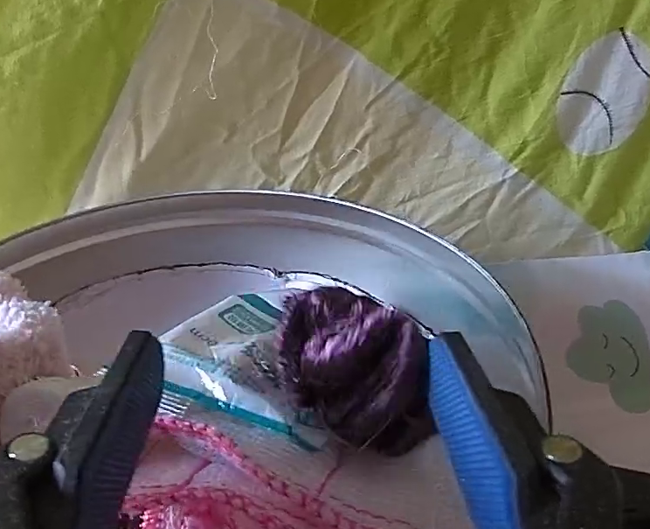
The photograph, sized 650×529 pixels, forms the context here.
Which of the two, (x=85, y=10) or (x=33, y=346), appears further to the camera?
(x=85, y=10)

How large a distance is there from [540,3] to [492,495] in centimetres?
23.8

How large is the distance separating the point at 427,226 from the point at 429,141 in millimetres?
50

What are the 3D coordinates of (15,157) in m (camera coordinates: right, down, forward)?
(-0.178, -0.058, 0.267)

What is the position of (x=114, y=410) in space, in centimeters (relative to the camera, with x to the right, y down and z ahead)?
(-3.6, 2.6, 8.7)

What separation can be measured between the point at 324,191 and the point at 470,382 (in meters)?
0.208

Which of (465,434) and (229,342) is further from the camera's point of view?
(229,342)

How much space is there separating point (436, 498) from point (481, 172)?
0.648 feet

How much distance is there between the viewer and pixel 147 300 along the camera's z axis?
27.7 cm

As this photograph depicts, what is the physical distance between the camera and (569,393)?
0.707 ft

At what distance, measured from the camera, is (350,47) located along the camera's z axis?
0.250 metres

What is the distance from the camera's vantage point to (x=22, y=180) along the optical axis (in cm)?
28.0

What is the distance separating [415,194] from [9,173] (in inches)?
9.33

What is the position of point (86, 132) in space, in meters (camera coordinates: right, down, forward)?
(-0.130, -0.070, 0.265)

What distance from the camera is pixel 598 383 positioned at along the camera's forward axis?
0.217 metres

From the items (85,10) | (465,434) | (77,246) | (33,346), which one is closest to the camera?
(465,434)

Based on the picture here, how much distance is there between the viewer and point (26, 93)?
9.46 inches

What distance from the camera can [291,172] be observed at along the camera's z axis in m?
0.291

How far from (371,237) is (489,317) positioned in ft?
0.240

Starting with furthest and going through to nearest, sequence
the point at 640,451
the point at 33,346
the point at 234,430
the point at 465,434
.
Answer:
the point at 640,451, the point at 33,346, the point at 234,430, the point at 465,434

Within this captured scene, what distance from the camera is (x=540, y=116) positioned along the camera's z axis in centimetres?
26.1

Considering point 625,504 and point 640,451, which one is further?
point 640,451

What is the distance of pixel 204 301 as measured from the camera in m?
0.277
